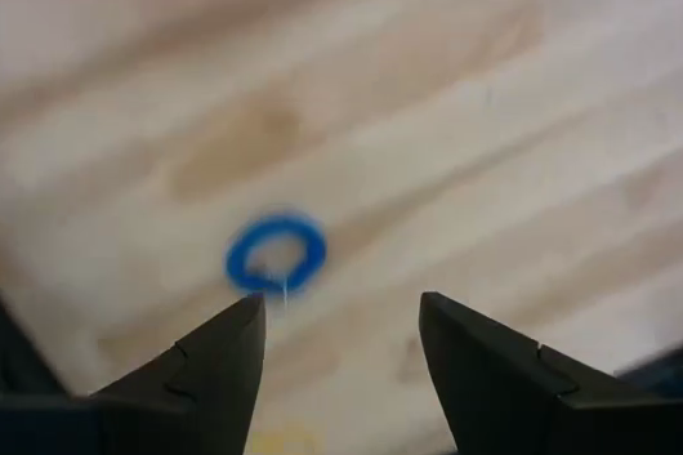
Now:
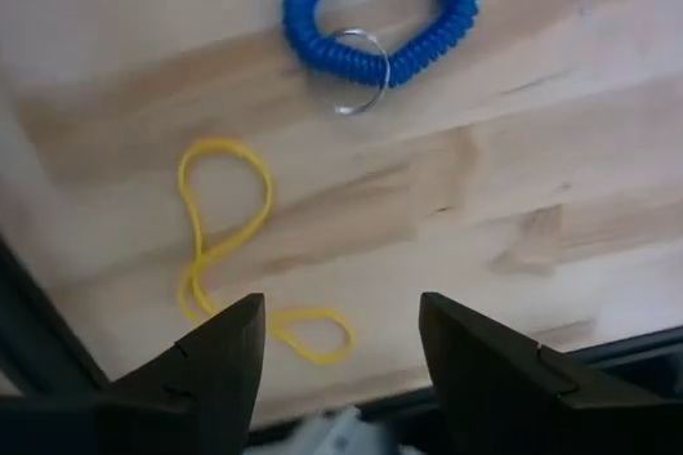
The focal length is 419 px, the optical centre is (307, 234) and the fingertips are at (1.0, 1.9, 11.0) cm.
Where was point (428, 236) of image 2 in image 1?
[349, 363]
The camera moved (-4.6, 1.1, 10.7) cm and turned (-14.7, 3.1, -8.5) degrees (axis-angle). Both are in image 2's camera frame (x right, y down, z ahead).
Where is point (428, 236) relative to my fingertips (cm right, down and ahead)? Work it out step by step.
Match in image 1: (349, 363)
Lens distortion: small
With the camera's turn undone = (349, 363) rotated by (14.7, -3.1, 8.5) degrees = (314, 255)
Parallax in x = 314 - 428 = -114 px
Pixels from centre = 314 - 307 = 7 px
Depth = (focal length * move right - pixels from centre * move ahead) / parallax = (419 * (-4.6) - 7 * 10.7) / (-114) = (-1927.4 - 74.9) / (-114) = -2002.3 / (-114) = 17.6 cm
Right of the camera = (x - centre x) * depth / focal length = (428 - 307) * 17.6 / 419 = 5.1 cm
Down from the camera = (y - centre y) * depth / focal length = (236 - 234) * 17.6 / 419 = 0.1 cm
Offset = (right, down, depth) - fingertips = (5.1, 0.1, 17.6) - (1.0, 1.9, 11.0) = (4.1, -1.8, 6.6) cm
Between the fingers? no
